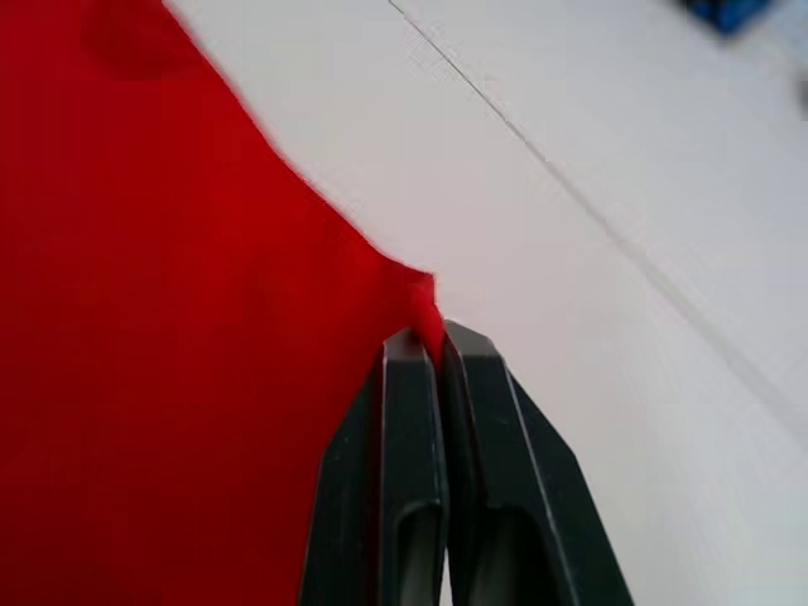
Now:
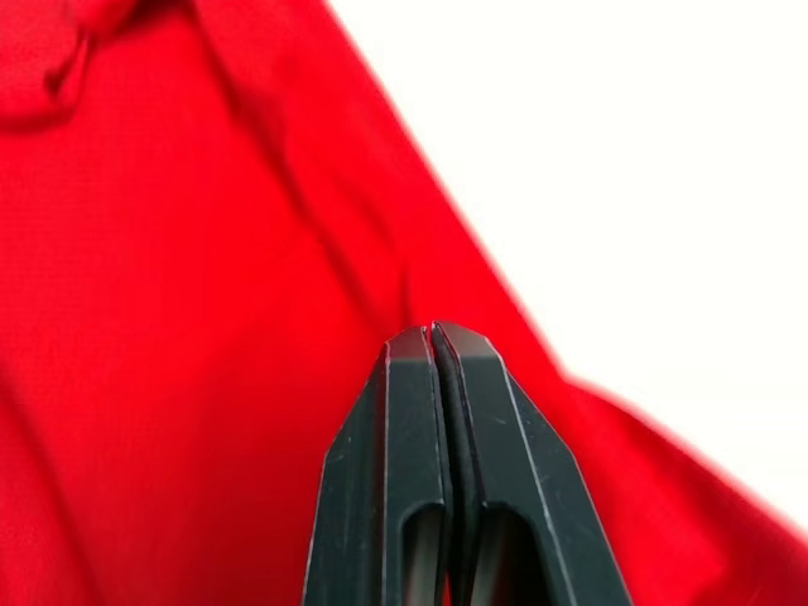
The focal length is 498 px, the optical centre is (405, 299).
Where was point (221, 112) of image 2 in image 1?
out of view
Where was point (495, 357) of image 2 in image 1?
on the gripper
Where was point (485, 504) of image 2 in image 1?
on the gripper
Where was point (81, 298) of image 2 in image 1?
out of view
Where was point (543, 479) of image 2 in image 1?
on the gripper
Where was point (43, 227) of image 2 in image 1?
out of view
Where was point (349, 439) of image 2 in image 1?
on the gripper
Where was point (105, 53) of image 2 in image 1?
out of view
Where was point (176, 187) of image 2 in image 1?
out of view
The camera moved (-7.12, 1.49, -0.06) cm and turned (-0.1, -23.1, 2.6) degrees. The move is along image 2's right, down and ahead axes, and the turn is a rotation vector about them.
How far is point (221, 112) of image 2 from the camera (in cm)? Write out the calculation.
Match in image 1: out of view, so can't triangulate
Depth ≈ 16.9 cm
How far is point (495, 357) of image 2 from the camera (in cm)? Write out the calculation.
Match in image 1: it moves with the camera, so can't triangulate
Depth ≈ 7.3 cm
